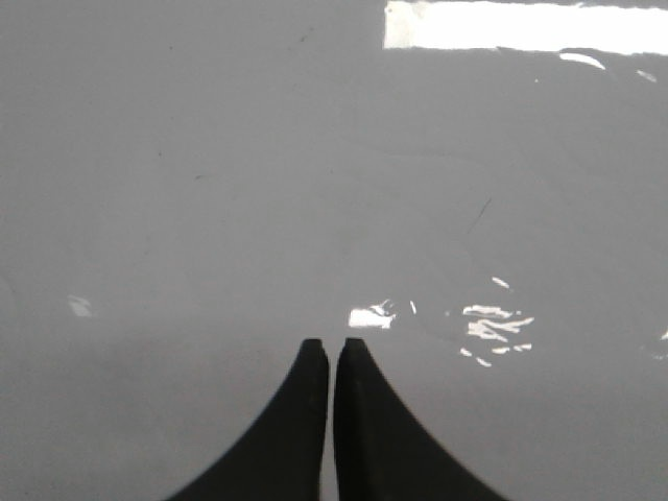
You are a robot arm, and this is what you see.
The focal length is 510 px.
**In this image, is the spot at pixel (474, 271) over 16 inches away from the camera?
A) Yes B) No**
B

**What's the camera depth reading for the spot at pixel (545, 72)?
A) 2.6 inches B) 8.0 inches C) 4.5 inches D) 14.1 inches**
B

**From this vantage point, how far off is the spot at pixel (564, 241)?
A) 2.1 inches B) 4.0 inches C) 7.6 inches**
C

